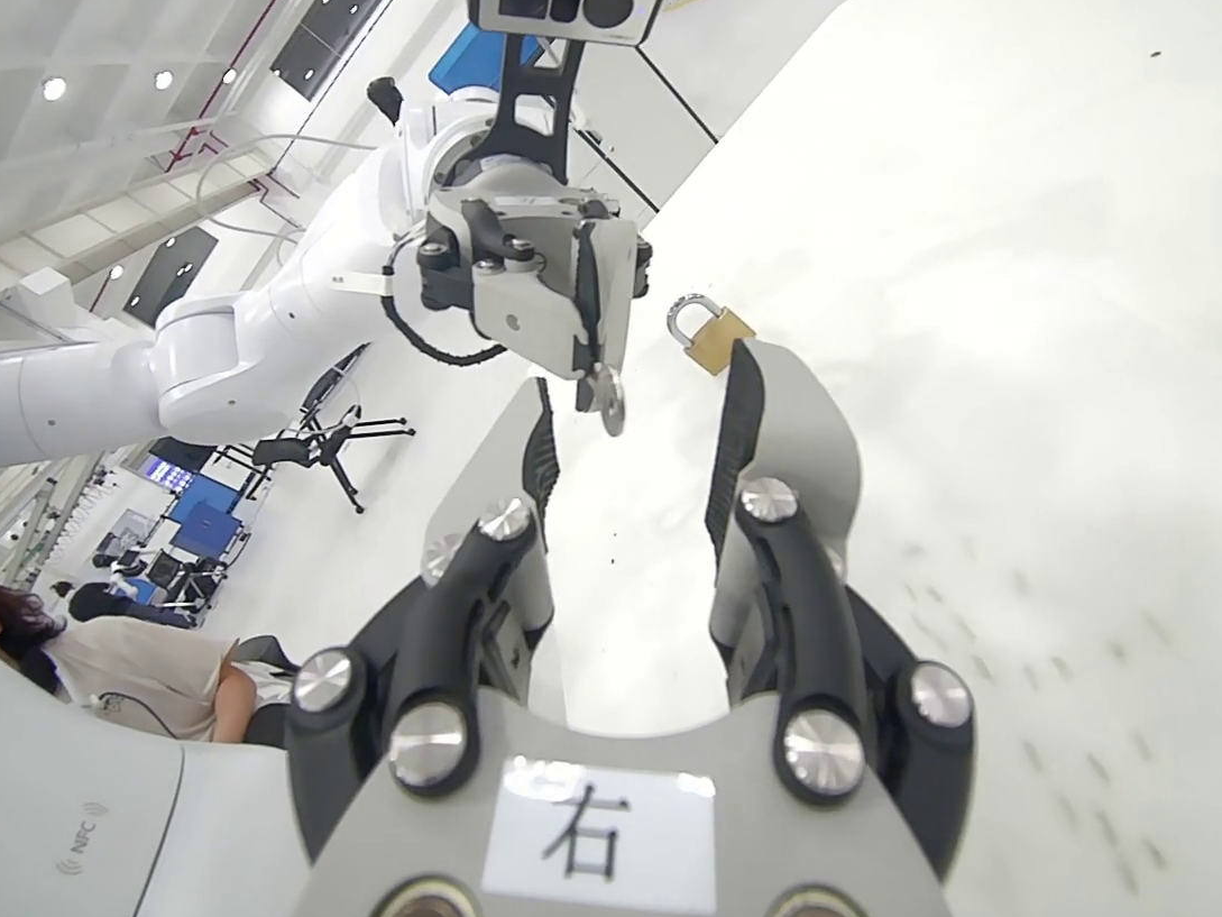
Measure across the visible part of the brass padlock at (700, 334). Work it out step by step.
Physical span ≈ 4.4 cm
Endpoints: (685, 353), (725, 307)
Span in the image = sqrt((725 - 685)^2 + (353 - 307)^2) = 61 px
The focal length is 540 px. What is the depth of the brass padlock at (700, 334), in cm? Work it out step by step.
Distance = focal length * physical span / span in the image = 540 * 4.4 / 61 = 39.0 cm
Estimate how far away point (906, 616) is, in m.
0.212
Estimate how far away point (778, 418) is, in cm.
9.3
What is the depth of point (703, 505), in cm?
34.1
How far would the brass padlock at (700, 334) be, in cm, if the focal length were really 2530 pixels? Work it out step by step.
Distance = focal length * physical span / span in the image = 2530 * 4.4 / 61 = 182.5 cm
